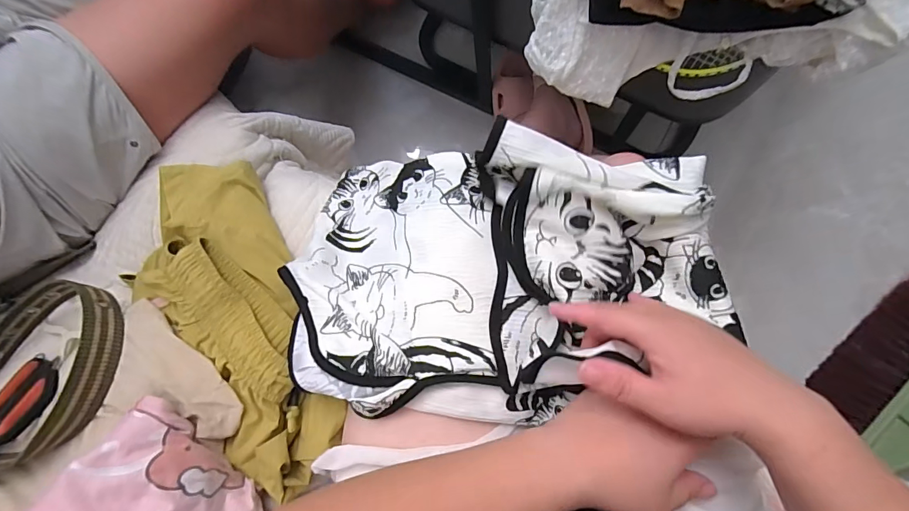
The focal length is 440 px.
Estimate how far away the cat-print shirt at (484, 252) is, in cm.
39.1
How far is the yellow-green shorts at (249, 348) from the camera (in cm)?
43.9
